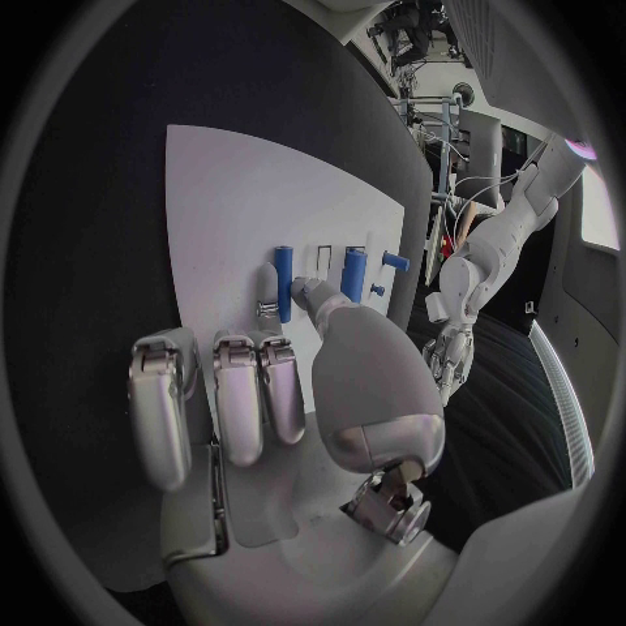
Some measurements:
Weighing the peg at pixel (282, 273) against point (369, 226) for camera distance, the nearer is the peg at pixel (282, 273).
